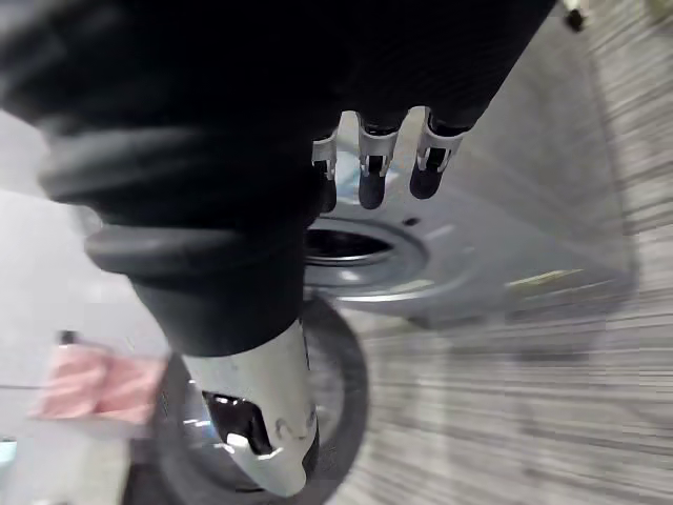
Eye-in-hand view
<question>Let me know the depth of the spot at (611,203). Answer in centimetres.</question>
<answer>It's about 51.6 cm away.</answer>
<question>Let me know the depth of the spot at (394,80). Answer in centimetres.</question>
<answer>It's about 6.0 cm away.</answer>
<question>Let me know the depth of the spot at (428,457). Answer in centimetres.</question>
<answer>It's about 84.4 cm away.</answer>
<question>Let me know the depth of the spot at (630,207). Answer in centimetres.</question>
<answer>It's about 55.6 cm away.</answer>
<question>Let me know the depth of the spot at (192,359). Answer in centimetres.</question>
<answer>It's about 7.7 cm away.</answer>
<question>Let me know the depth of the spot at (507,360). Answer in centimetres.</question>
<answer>It's about 71.1 cm away.</answer>
